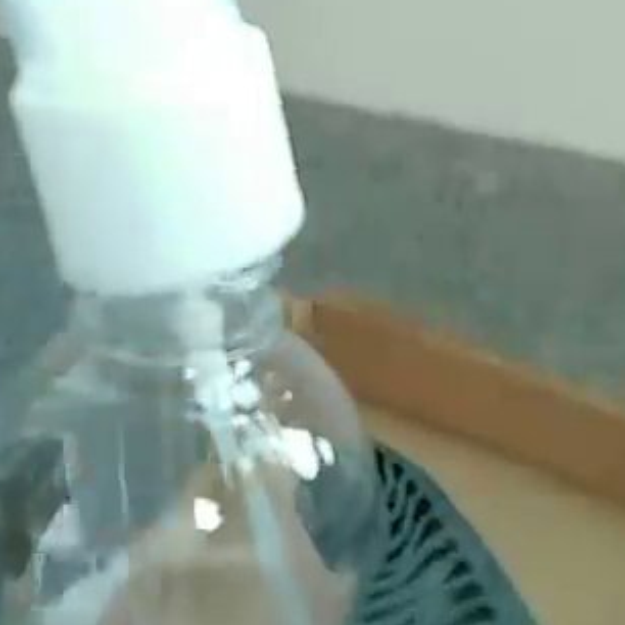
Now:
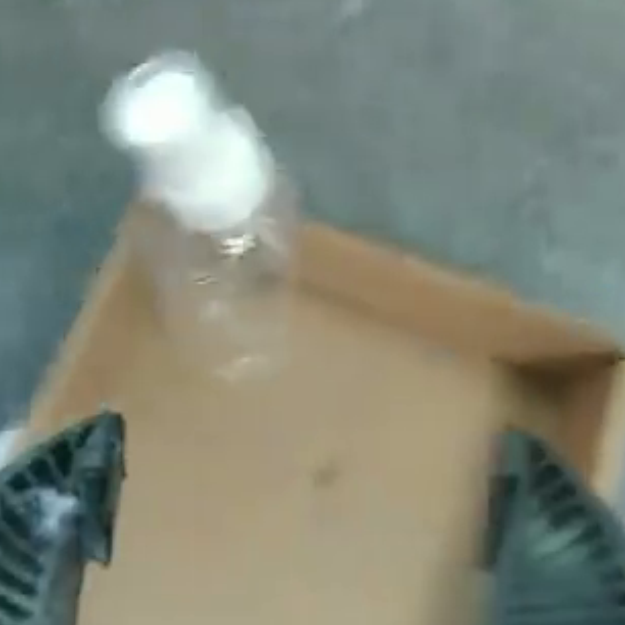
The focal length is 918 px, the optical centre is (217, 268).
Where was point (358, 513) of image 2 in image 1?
out of view
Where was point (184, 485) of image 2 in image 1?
hidden
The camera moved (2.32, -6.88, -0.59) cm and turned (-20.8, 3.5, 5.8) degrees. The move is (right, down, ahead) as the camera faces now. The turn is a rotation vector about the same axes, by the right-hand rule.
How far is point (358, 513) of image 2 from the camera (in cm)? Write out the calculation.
Same point in image 1: out of view, so can't triangulate
Depth by eye ≈ 28.0 cm
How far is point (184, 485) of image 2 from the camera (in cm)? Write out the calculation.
Same point in image 1: hidden, so can't triangulate
Depth by eye ≈ 28.6 cm
